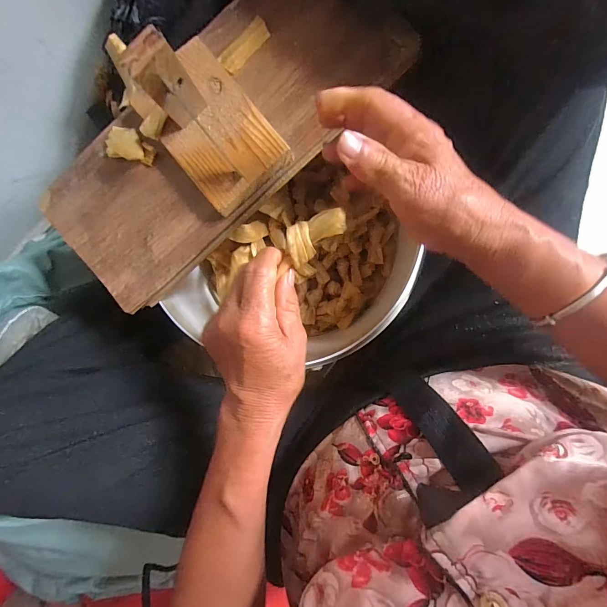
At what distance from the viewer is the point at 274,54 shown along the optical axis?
345 mm

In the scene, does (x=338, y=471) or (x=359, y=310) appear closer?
(x=338, y=471)

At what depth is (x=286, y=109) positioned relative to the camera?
0.35 metres

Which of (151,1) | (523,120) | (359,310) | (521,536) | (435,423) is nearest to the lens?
(521,536)

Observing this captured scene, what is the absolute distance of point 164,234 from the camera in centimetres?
36.6

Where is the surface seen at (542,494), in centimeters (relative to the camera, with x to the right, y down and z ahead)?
(12.3, 9.8, 18.5)

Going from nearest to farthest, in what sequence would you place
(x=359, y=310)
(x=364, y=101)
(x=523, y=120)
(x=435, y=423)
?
1. (x=364, y=101)
2. (x=435, y=423)
3. (x=523, y=120)
4. (x=359, y=310)

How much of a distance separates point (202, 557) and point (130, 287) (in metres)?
0.25

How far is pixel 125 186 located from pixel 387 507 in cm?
37.2

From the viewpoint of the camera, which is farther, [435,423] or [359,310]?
[359,310]

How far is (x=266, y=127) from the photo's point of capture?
1.095 feet

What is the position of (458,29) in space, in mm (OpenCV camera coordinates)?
(134, -237, 312)

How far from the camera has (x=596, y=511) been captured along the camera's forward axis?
6.66 inches

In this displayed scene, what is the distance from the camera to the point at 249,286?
0.25 metres

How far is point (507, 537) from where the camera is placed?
7.14 inches

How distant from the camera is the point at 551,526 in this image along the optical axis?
0.576 ft

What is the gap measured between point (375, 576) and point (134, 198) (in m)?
0.38

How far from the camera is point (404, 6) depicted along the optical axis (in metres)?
0.32

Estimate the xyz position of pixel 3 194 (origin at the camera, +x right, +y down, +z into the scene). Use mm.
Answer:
(-422, -153, 507)

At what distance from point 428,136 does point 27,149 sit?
1.673 ft

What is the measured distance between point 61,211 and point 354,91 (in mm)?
316

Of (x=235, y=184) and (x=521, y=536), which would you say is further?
(x=235, y=184)

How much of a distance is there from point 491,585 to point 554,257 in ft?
0.62
